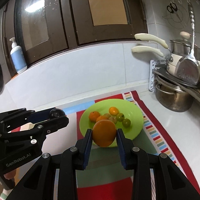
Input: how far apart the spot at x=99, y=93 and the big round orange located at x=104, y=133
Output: 31.7 cm
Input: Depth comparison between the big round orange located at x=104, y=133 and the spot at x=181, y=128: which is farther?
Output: The spot at x=181, y=128
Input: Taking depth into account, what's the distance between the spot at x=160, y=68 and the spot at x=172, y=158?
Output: 36.0 cm
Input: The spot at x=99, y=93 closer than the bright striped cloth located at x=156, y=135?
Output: Nope
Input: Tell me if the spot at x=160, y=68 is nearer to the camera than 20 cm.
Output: Nope
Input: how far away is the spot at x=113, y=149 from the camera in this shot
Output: 23.7 cm
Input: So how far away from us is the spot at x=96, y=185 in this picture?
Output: 15.7 cm
